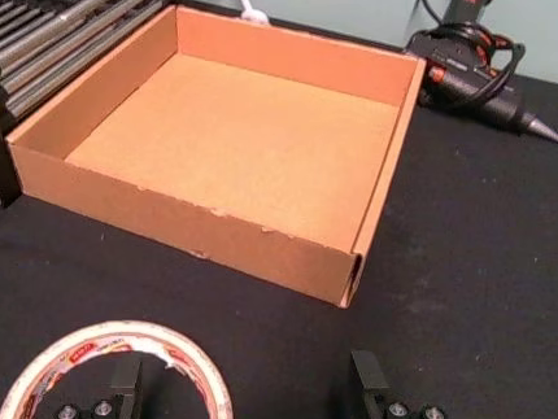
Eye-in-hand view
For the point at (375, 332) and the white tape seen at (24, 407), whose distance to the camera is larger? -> the point at (375, 332)
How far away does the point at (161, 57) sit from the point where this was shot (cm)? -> 40.1 cm
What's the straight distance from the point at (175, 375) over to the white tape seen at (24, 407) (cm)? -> 6.3 cm
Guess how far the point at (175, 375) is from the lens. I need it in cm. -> 21.9 cm
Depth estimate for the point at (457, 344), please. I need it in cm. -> 24.4 cm
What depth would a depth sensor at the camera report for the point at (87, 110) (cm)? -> 32.4 cm
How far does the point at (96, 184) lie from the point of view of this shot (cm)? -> 25.8 cm
